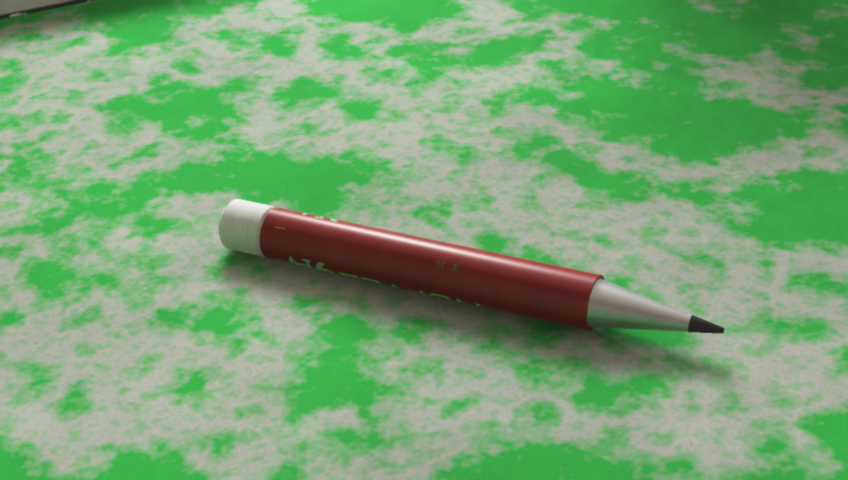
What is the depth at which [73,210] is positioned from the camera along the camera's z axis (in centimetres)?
38.1

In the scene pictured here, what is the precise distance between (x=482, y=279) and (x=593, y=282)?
27 millimetres

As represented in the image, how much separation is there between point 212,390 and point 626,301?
0.098 m

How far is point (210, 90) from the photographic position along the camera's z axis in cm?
44.7

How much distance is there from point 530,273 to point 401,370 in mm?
39

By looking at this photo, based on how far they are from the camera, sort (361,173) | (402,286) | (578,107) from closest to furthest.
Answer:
(402,286) → (361,173) → (578,107)

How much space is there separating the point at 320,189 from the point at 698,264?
0.365 ft

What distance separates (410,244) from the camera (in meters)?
0.330

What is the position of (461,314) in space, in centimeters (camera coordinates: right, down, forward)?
(0.9, 1.8, 32.6)

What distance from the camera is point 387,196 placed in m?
0.378

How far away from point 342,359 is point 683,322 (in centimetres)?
8.0

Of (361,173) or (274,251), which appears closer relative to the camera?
(274,251)

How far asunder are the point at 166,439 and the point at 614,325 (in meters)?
0.105

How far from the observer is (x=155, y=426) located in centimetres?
29.5

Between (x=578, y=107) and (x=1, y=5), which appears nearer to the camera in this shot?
(x=578, y=107)

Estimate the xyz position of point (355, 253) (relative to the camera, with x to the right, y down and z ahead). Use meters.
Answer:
(-0.017, 0.003, 0.334)

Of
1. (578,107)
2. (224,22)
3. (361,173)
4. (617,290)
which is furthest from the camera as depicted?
(224,22)

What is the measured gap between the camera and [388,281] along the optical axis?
333 mm

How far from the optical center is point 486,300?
321 mm

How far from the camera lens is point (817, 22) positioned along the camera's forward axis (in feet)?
1.540

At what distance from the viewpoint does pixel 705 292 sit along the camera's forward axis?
32.9 centimetres

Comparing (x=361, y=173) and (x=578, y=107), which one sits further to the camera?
(x=578, y=107)

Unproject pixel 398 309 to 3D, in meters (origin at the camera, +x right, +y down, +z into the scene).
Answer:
(-0.006, 0.017, 0.329)
